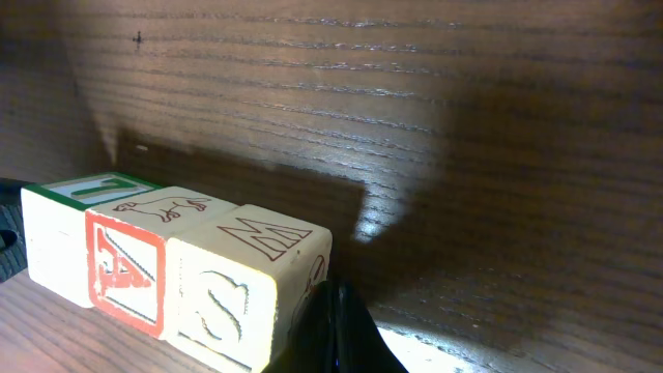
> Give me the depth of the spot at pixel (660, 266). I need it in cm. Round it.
roughly 7 cm
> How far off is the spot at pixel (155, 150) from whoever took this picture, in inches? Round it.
roughly 4 in
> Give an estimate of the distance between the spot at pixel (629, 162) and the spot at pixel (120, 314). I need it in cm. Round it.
roughly 13 cm
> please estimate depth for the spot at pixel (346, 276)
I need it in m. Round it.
roughly 0.09 m
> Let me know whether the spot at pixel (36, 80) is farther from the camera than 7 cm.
yes
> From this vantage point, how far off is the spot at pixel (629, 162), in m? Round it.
roughly 0.07 m
